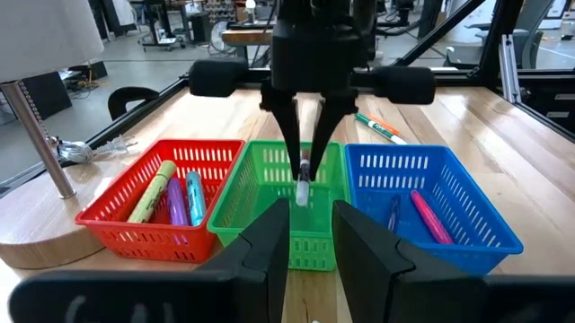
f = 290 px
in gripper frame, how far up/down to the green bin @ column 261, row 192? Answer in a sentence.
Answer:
It's 10.0 cm down.
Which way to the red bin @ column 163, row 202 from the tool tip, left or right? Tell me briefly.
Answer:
Going by the photo, left.
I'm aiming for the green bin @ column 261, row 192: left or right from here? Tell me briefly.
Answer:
Going by the photo, left.
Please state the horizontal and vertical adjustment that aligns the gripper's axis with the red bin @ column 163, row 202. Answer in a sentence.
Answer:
The sideways and vertical offset from the gripper's axis to the red bin @ column 163, row 202 is 15.4 cm left and 9.8 cm down.
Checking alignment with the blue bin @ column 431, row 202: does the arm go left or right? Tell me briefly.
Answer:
Right, that's it.
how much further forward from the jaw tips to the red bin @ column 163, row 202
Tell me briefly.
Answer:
Roughly 19.6 cm ahead of the tips.
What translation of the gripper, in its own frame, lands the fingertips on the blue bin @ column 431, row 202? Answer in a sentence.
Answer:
Go 15.1 cm right, 9.9 cm down and 20.0 cm forward.
